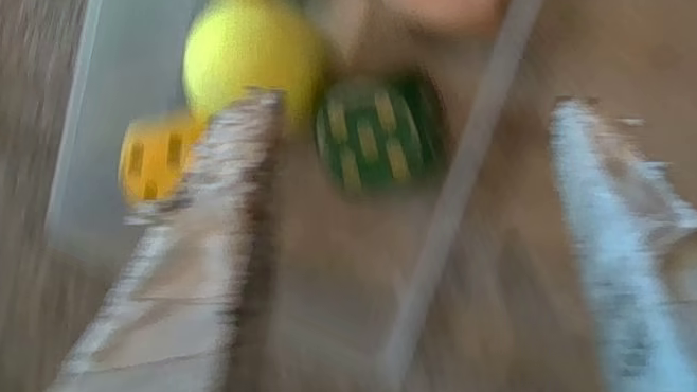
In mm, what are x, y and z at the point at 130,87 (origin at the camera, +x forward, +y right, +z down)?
(403, -130, -65)

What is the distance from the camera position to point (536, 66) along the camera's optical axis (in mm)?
339

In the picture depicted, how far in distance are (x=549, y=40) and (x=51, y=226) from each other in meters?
0.327

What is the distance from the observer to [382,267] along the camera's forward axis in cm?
38.7

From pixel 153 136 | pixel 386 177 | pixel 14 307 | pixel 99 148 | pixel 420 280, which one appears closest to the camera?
pixel 386 177

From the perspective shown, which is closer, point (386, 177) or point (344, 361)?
point (386, 177)

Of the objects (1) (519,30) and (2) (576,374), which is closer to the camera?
(1) (519,30)

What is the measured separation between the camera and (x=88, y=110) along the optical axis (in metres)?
0.416

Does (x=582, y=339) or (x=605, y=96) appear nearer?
(x=605, y=96)

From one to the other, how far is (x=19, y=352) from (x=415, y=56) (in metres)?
0.344

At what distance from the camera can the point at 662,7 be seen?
31.7 cm

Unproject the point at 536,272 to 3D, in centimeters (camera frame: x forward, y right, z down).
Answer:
(36.5, 10.0, 4.1)

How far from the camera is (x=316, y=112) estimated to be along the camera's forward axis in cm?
31.8

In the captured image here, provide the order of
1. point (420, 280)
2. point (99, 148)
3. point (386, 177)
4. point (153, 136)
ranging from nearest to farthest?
point (386, 177) < point (153, 136) < point (420, 280) < point (99, 148)

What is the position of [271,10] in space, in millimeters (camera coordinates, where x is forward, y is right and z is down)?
(317, -36, -88)

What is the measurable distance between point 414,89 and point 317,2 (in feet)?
0.272

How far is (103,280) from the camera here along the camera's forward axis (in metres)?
0.442

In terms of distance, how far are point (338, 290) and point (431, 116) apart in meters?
0.133

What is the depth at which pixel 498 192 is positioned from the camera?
359 millimetres

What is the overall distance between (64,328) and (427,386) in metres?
0.245

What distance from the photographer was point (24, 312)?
18.44 inches

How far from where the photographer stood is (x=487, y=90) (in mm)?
341

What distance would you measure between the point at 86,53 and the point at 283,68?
0.160 metres
